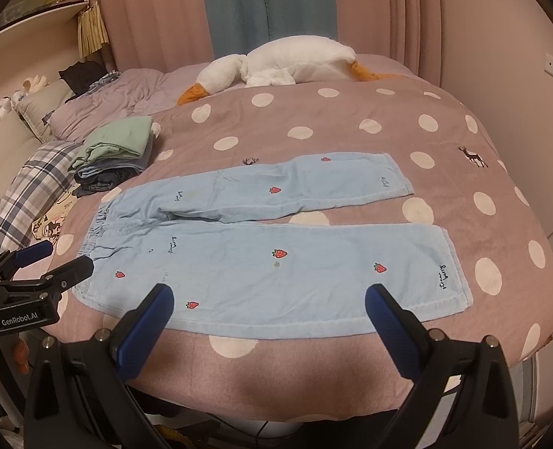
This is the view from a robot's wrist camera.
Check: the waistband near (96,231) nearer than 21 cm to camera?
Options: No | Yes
No
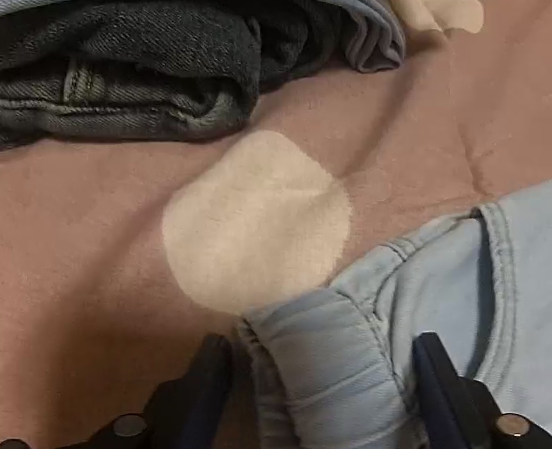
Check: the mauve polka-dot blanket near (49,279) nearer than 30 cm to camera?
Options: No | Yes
Yes
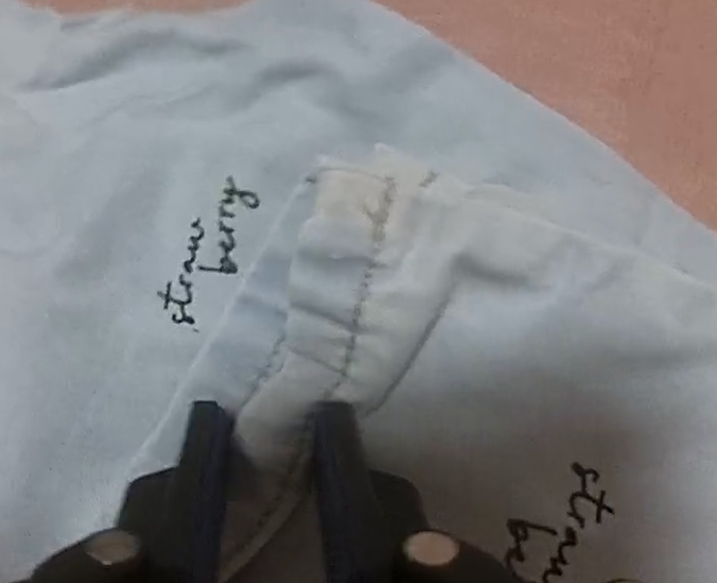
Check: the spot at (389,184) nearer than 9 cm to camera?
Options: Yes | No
No
